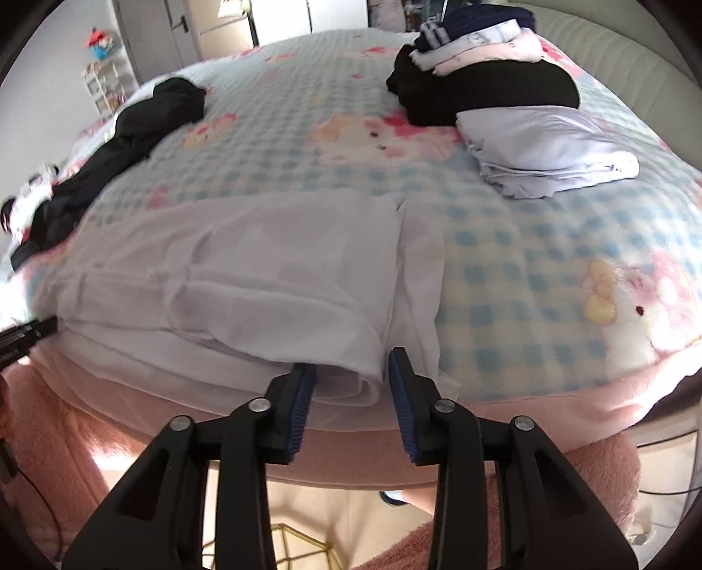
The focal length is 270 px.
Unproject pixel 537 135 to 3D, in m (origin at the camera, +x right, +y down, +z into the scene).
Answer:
(0.185, -0.148, 0.185)

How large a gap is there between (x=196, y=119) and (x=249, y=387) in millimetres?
576

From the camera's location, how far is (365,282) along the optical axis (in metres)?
0.139

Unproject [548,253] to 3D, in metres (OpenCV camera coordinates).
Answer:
(0.157, -0.025, 0.170)

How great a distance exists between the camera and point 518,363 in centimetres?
13.3

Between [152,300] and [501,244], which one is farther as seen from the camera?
[501,244]

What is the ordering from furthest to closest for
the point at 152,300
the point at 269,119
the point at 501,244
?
the point at 269,119, the point at 501,244, the point at 152,300

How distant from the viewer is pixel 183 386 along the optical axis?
128 millimetres

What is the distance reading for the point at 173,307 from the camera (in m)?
0.138

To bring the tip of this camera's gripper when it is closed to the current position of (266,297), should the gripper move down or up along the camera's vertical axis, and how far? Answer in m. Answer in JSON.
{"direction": "up", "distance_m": 0.031}

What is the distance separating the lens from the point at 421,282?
14.5 cm

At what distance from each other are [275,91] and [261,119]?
15.3cm

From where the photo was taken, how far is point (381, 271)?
0.471 feet

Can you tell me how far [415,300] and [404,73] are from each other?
1.275 feet

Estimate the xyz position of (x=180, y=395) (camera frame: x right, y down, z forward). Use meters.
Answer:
(-0.101, 0.066, 0.128)

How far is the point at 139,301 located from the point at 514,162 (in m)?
0.325

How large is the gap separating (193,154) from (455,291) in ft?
1.257

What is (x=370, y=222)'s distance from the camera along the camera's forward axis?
0.165m

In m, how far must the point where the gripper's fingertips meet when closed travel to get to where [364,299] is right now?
0.030

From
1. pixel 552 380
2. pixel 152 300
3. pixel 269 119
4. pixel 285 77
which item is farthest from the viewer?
pixel 285 77

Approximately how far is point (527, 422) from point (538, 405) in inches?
3.35

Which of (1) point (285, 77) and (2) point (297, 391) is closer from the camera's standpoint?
(2) point (297, 391)

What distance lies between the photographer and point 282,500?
470 mm

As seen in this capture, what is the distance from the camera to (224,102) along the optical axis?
0.453 m

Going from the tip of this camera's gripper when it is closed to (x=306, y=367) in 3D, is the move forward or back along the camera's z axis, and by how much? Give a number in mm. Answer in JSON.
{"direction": "back", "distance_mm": 29}

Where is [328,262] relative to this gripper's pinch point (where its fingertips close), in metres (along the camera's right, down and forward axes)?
(-0.012, -0.049, 0.016)

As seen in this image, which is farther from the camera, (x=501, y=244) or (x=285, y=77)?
(x=285, y=77)
